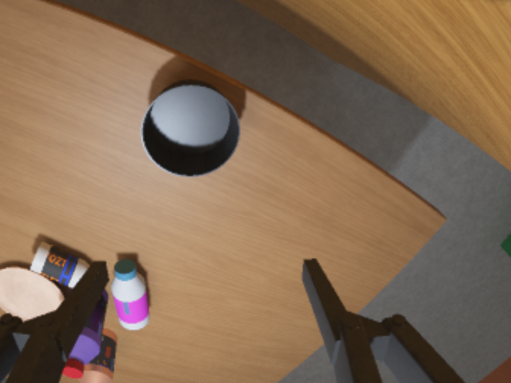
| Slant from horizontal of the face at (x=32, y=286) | 1 degree |
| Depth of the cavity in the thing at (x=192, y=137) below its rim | 1.7 inches |
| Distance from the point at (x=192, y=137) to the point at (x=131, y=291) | 8.7 inches |
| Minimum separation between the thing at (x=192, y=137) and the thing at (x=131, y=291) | 6.4 inches |
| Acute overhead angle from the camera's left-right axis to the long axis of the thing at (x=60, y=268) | 38 degrees |
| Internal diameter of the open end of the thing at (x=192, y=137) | 3.7 inches |
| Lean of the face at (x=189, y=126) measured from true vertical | 90 degrees |
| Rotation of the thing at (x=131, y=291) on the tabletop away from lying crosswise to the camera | 84 degrees |
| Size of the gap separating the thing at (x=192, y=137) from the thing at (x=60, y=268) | 7.8 inches |
